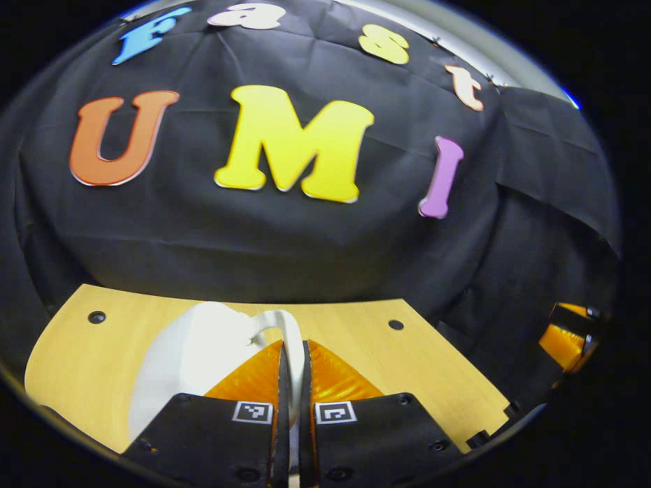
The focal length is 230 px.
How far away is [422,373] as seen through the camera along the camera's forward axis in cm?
42.1

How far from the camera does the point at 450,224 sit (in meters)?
0.694

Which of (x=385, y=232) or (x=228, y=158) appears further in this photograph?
(x=385, y=232)

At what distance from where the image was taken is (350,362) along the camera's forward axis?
437 millimetres

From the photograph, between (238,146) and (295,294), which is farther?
(295,294)

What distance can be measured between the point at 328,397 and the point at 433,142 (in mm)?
724

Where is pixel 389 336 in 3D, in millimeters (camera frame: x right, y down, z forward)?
(185, 291, 553)

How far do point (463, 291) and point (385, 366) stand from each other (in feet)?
2.266

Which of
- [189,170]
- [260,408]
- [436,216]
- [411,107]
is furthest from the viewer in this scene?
[436,216]

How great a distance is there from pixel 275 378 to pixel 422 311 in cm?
93.4

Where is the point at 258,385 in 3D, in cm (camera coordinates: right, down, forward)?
(-2.9, 7.5, 8.1)

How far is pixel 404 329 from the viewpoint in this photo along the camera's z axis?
598mm

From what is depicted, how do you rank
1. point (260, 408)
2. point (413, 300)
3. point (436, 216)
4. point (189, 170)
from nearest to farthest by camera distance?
point (260, 408)
point (189, 170)
point (436, 216)
point (413, 300)

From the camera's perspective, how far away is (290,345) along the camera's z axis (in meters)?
0.120

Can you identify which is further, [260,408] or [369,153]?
[369,153]

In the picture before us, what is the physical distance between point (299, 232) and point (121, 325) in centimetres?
51.4

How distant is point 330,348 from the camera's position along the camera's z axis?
1.546 ft

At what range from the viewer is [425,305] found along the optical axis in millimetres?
847

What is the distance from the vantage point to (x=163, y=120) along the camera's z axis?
314 millimetres

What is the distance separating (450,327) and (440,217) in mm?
638

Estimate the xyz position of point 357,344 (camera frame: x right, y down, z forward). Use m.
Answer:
(0.088, 0.287, 0.504)

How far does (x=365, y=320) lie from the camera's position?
0.612 metres

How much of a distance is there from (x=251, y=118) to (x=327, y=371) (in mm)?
505
